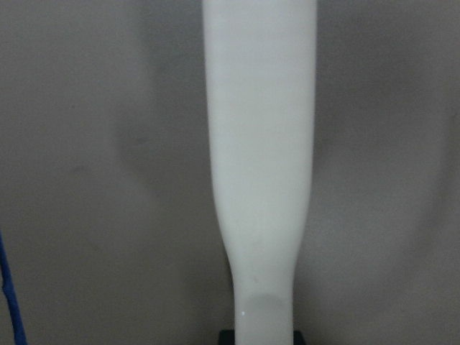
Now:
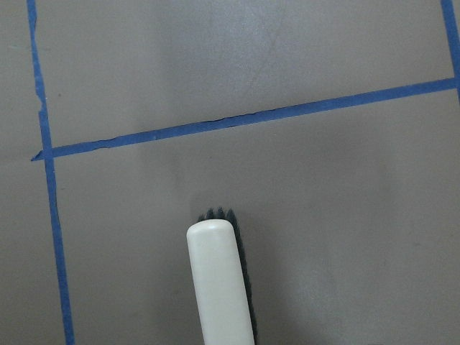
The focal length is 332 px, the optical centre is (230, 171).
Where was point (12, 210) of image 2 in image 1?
out of view
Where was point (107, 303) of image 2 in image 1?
[38, 150]
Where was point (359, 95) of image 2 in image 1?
out of view
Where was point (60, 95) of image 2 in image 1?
out of view
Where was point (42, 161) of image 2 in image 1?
out of view
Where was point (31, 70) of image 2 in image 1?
out of view
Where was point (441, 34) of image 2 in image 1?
out of view
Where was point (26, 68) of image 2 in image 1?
out of view
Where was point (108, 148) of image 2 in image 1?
out of view
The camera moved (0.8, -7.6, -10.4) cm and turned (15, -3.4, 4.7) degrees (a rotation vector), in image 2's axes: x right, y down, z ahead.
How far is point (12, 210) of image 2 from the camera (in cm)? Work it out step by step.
In image 1: out of view, so can't triangulate
Depth by eye: about 34.2 cm
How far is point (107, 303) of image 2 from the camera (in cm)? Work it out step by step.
In image 1: (38, 150)
Lens distortion: small
Corrected for the turn = (38, 150) rotated by (-15, 3.4, -4.7) degrees = (62, 252)
Disparity in y = 252 - 303 = -51 px
Pixels from centre = 252 - 171 = 81 px
Depth = (focal length * move down - pixels from centre * move ahead) / disparity = (332 * (-7.6) - 81 * (-10.4)) / (-51) = (-2523.2 - (-842.4)) / (-51) = -1680.8 / (-51) = 33.0 cm
